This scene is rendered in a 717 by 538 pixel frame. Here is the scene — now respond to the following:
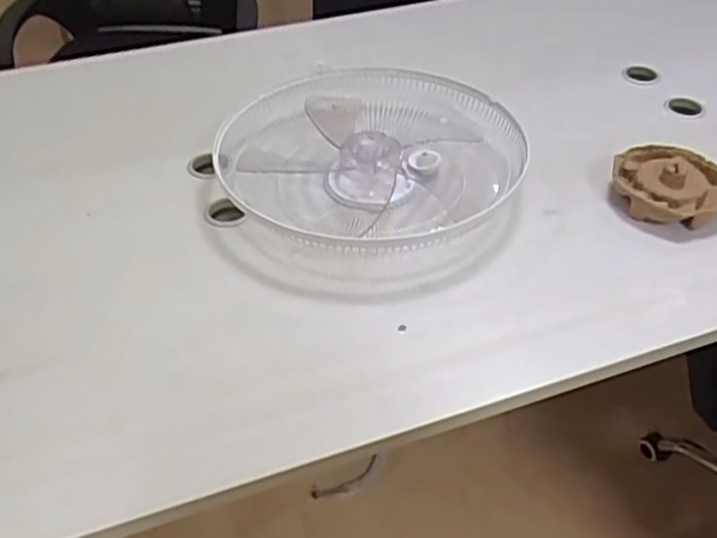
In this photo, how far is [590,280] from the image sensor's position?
963 mm

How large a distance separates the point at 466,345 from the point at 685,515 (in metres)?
0.853

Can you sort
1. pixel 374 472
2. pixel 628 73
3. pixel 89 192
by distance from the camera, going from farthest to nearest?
pixel 374 472 → pixel 628 73 → pixel 89 192

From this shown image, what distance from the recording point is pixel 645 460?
61.11 inches

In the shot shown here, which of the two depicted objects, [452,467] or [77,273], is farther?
[452,467]

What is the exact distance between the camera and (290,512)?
1396 mm

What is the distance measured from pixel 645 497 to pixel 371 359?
3.017 ft

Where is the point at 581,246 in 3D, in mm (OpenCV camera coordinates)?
(302, -30, 1003)

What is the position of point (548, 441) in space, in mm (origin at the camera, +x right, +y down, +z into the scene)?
(399, 362, 1562)

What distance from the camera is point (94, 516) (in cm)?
71.7

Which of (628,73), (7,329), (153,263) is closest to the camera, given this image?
(7,329)

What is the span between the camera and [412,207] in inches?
40.97

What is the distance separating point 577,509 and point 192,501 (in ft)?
3.249

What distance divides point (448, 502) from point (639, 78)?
86.0 centimetres

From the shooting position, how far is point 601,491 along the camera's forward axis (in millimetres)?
1511

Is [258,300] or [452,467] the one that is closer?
[258,300]

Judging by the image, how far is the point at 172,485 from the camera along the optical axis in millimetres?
746

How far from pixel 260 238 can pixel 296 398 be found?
0.245 metres

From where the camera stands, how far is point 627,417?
157.7cm

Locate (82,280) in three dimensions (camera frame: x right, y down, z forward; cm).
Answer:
(-34.5, 1.4, 93.6)

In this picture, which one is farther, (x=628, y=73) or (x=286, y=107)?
(x=628, y=73)

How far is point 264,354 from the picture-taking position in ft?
2.871

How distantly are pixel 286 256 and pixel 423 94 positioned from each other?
14.74 inches
